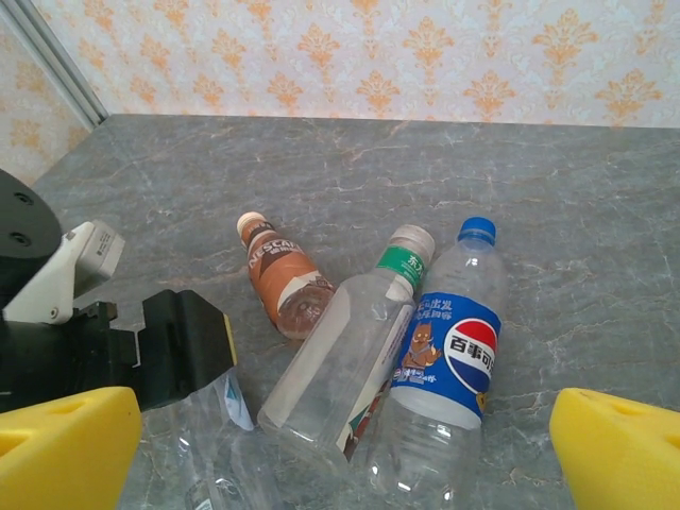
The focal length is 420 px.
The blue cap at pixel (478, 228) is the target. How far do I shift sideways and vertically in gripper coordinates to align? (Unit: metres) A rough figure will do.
Right by 0.11 m, down by 0.06 m.
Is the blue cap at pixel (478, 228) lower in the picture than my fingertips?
No.
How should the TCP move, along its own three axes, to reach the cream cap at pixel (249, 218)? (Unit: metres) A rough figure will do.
Left by 0.10 m, down by 0.09 m, forward by 0.34 m.
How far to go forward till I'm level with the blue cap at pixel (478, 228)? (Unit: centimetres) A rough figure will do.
26 cm.
